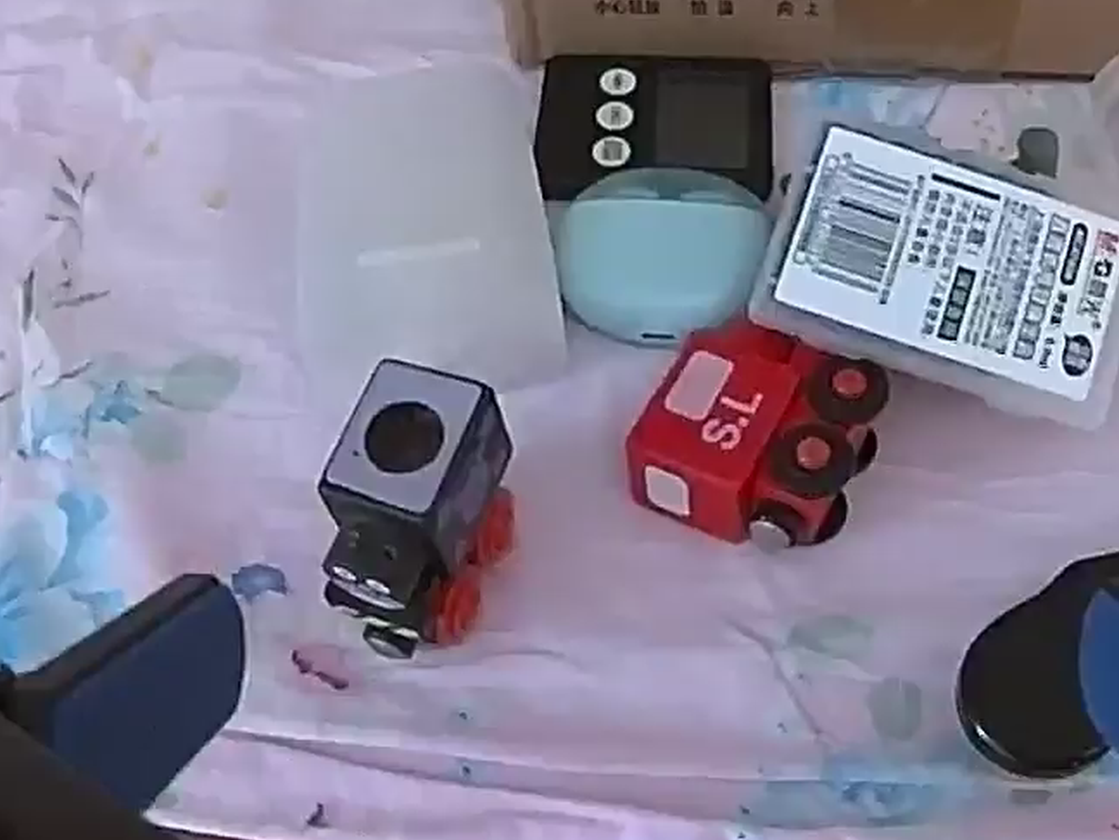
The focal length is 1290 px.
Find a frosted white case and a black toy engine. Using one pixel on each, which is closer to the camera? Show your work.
Frosted white case: at (423, 230), depth ≈ 30.7 cm
Black toy engine: at (415, 507), depth ≈ 25.3 cm
Depths: 25.3 < 30.7
Closer: black toy engine
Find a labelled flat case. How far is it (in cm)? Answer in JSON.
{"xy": [959, 265], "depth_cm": 29.5}
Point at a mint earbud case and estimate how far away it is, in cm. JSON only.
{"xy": [657, 256], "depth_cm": 32.7}
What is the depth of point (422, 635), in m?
0.267
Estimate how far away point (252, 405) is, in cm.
32.3
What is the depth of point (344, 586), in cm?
26.1
